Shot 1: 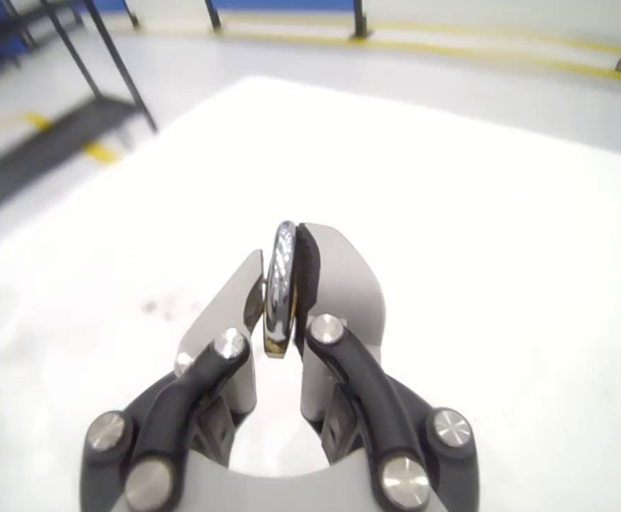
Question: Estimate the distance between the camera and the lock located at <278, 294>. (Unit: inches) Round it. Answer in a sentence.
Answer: The camera is 4 inches from the lock located at <278, 294>.

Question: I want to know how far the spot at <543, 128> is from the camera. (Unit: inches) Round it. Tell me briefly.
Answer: Roughly 52 inches.

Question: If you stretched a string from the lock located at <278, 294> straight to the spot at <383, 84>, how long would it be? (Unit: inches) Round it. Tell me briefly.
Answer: About 75 inches apart.

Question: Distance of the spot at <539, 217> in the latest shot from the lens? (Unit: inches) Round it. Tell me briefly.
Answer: Approximately 12 inches.

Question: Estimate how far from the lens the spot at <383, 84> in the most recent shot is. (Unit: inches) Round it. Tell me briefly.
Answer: Roughly 69 inches.

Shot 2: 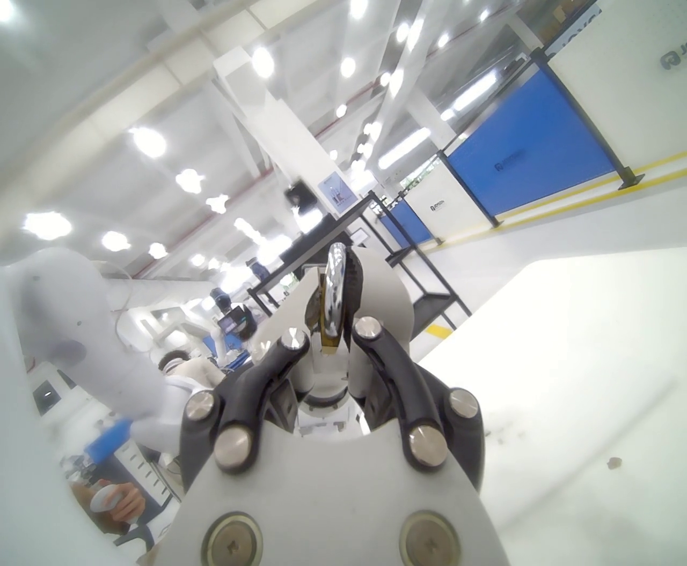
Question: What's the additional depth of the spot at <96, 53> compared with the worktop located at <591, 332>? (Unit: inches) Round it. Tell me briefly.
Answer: Something like 76 inches.

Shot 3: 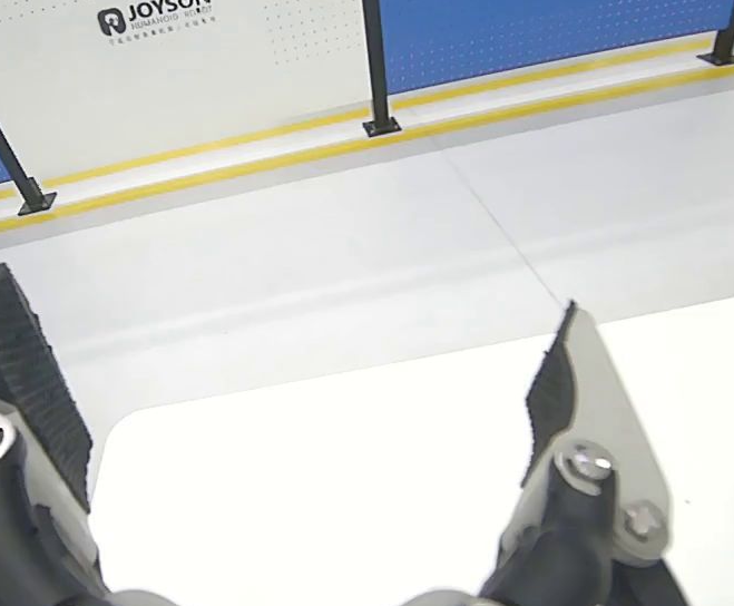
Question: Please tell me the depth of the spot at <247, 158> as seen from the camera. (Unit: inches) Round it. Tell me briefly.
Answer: Depth: 80 inches.

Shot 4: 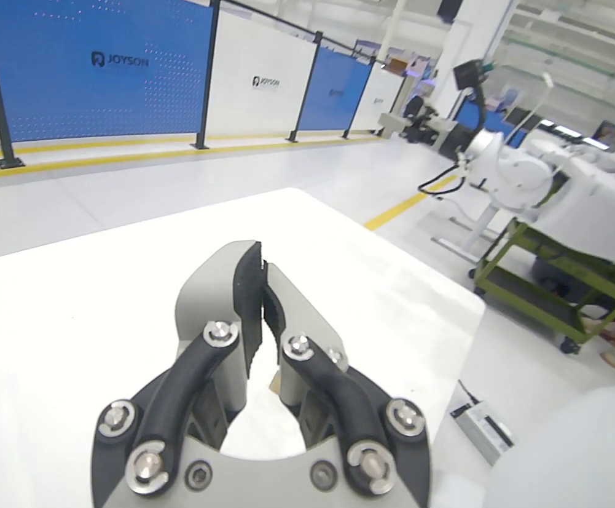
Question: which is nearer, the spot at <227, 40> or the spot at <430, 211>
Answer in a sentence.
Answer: The spot at <227, 40> is nearer.

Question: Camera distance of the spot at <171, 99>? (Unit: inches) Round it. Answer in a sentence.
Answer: It's about 87 inches away.

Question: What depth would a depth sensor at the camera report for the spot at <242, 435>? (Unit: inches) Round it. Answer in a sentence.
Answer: It's roughly 12 inches from the lens.

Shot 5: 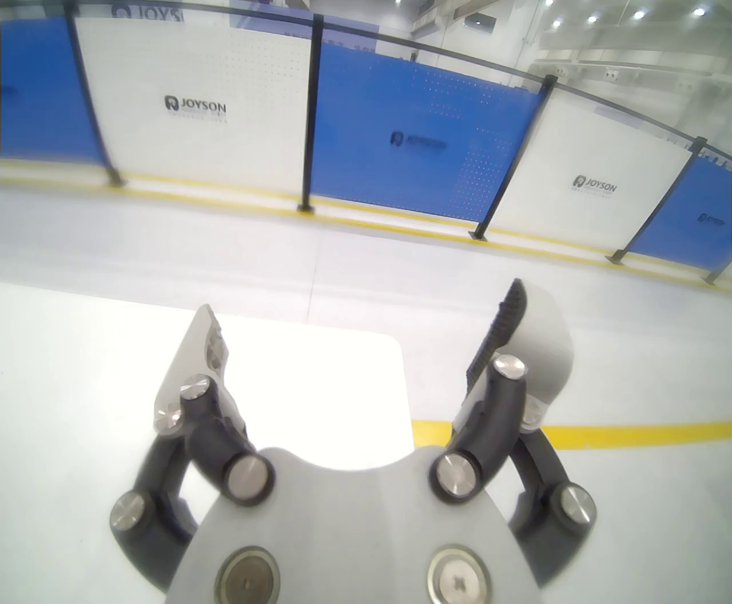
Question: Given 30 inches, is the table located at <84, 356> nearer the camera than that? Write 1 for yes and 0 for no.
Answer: 1

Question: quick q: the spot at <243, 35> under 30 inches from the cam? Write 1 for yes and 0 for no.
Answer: 0

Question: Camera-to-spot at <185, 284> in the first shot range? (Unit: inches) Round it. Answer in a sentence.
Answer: I'd estimate 12 inches.

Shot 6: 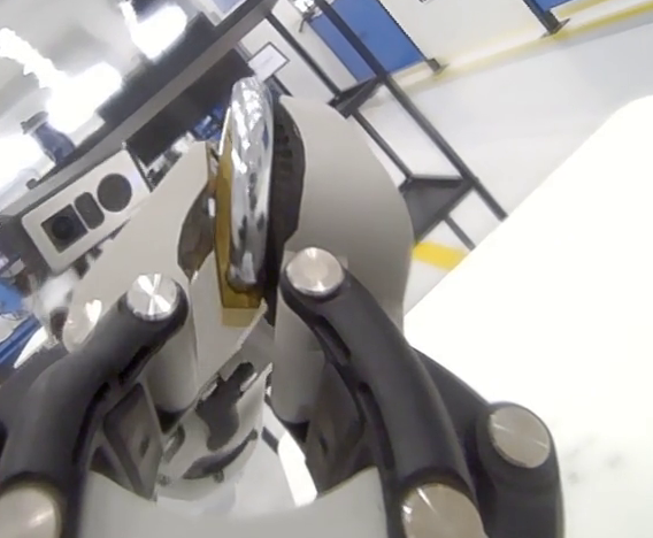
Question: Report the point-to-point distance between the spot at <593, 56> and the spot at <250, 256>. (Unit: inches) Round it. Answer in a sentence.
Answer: It comes to 118 inches.

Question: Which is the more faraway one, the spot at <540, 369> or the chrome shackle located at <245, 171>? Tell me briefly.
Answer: Farther: the spot at <540, 369>

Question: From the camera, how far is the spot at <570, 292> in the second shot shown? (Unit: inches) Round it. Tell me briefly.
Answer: Approximately 18 inches.

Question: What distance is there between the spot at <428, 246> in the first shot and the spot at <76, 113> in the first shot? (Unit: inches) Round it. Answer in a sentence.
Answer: The distance is about 51 inches.

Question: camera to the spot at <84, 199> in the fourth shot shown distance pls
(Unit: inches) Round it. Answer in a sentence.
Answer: The spot at <84, 199> in the fourth shot shown sits about 58 inches away.

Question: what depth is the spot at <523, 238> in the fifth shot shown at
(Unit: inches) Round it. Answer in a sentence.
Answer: I'd say 94 inches.

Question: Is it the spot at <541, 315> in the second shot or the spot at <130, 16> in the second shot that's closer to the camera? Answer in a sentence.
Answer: The closer one is the spot at <541, 315> in the second shot.

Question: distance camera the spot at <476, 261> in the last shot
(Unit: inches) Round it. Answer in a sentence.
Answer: I'd estimate 26 inches.

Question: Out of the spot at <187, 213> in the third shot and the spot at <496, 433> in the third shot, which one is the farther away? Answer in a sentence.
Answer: The spot at <187, 213> in the third shot is more distant.

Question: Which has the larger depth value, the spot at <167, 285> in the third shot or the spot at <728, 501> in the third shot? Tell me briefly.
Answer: Farther: the spot at <167, 285> in the third shot

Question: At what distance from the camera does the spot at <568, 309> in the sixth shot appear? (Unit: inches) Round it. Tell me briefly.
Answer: Depth: 20 inches.

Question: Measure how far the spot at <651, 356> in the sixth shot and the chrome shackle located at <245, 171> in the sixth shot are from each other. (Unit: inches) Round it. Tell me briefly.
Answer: Looks like 16 inches.

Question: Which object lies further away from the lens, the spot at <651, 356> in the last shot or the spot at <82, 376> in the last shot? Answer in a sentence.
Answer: The spot at <651, 356> in the last shot is farther.

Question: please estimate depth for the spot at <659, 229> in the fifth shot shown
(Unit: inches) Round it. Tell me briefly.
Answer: Estimated at 91 inches.

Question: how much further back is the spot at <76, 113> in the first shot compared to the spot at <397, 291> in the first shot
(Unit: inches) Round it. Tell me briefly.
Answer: by 31 inches

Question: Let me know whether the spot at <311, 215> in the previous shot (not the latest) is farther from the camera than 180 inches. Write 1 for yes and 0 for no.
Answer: 0

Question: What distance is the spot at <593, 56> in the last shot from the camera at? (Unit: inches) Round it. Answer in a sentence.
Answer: Its depth is about 103 inches.

